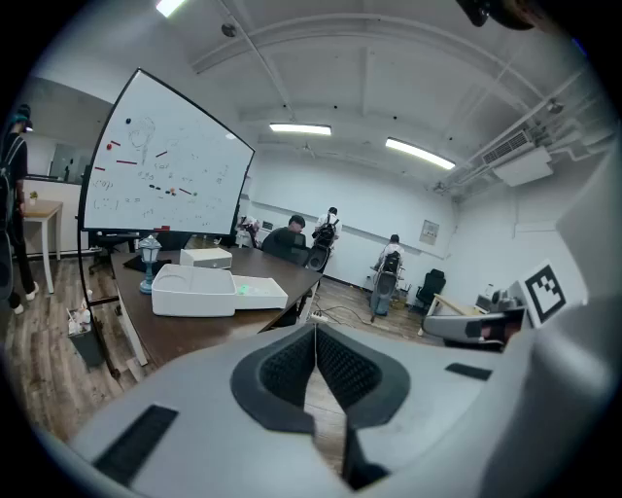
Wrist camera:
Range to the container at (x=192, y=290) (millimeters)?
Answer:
355 mm
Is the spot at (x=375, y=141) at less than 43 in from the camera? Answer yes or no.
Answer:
no
